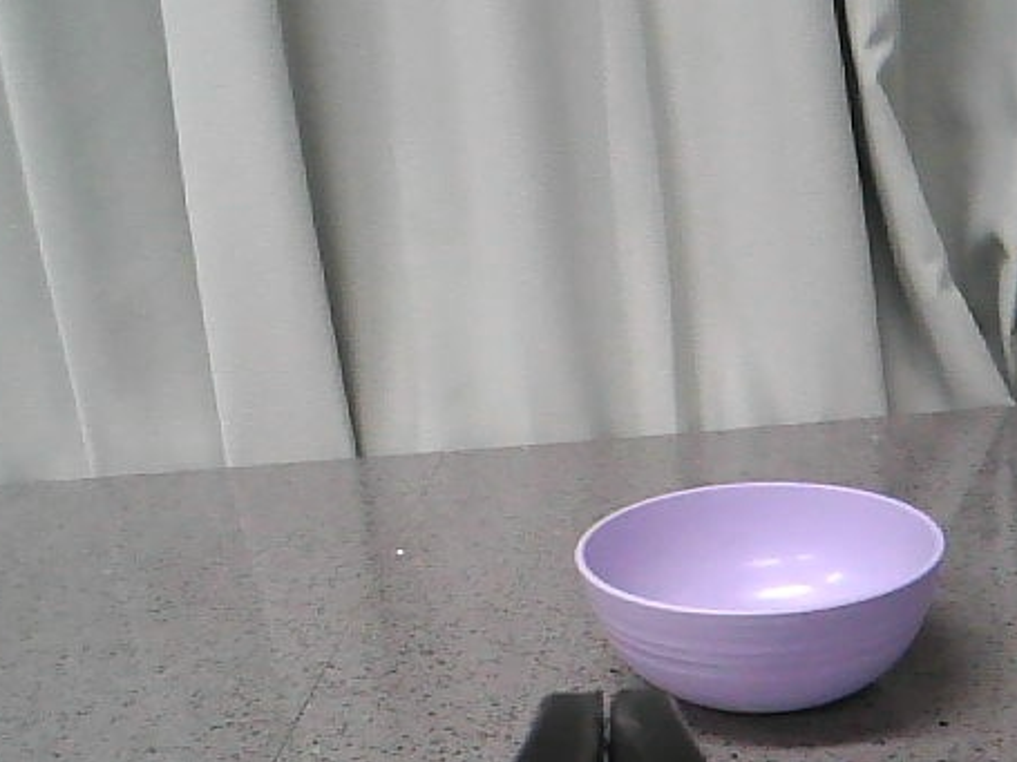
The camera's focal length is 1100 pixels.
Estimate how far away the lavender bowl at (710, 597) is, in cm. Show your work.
Actual span ≈ 11.4 cm
Edges: (591, 597), (930, 597)
Apparent span = 930 - 591 = 339 px
Depth = focal length * actual span / apparent span = 1100 * 11.4 / 339 = 37.0 cm
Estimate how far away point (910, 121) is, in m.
0.747
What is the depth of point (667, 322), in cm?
77.3
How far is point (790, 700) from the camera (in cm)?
36.9
